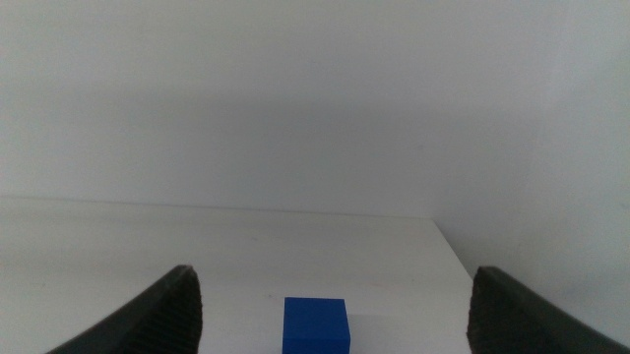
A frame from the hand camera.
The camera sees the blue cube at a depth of 33.9cm.
